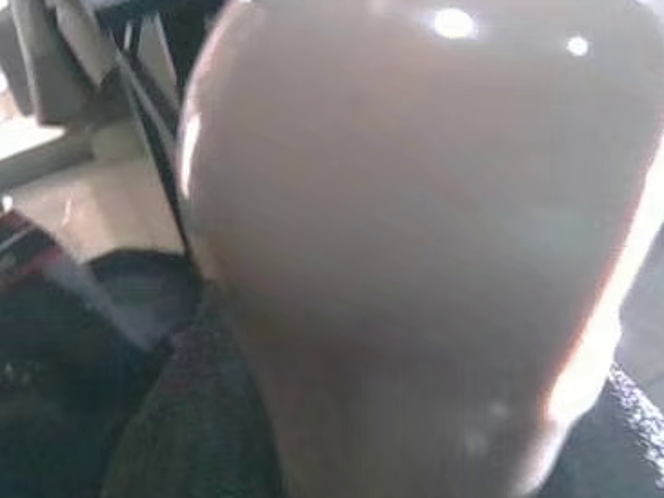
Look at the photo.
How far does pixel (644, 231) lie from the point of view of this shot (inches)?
2.5 in
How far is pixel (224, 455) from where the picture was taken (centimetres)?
6.2 cm
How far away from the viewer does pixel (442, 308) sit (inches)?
2.3 in
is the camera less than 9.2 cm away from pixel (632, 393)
Yes
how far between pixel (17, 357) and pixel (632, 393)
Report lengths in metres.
0.858 m
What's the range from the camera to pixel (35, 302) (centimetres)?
85.0 cm
